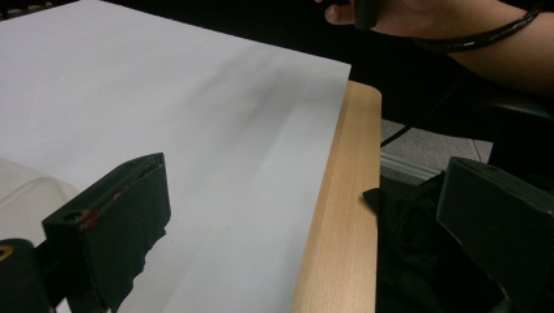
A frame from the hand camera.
In the comparison between point (373, 265) and point (503, 218), the closer to the camera is point (503, 218).
From the viewpoint of this photo, point (505, 56) is 30.6 centimeters away.
Between point (367, 205) and point (163, 24), the one closer to the camera is point (367, 205).
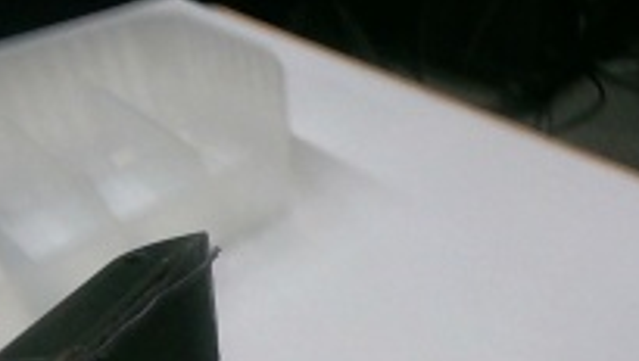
In the comparison between point (369, 331) and point (400, 172), the closer to the camera is point (369, 331).
From the viewpoint of this photo, point (10, 185) is 43.9 centimeters away.
Between point (51, 150) and point (484, 4), the one closer to the camera is point (51, 150).
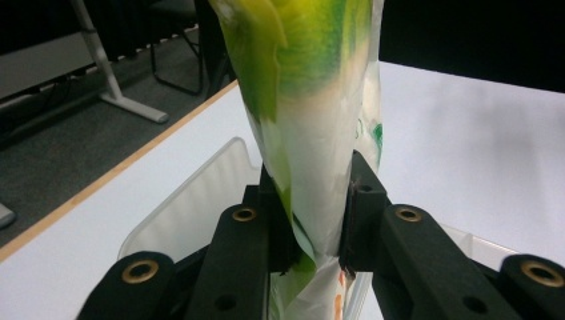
In the comparison between point (221, 99) and point (37, 210), the closer to the camera is point (221, 99).
From the viewpoint of this photo, point (475, 118) is 40.4 centimeters away.
Between point (309, 102) and point (72, 276), the one closer to the camera is point (309, 102).
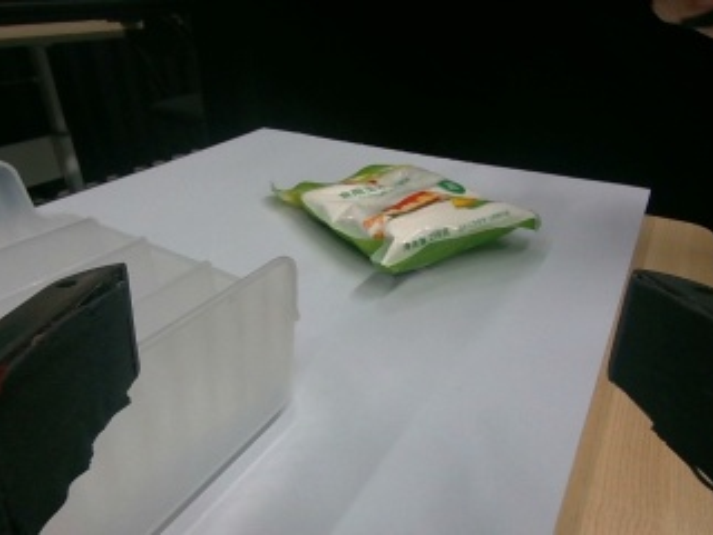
In the comparison between point (395, 393) and point (448, 232), the closer to the camera is point (395, 393).
From the viewpoint of this photo, point (47, 250) is 25.8 centimeters away.
Between point (130, 179) and point (281, 284), the one closer to the camera is point (281, 284).
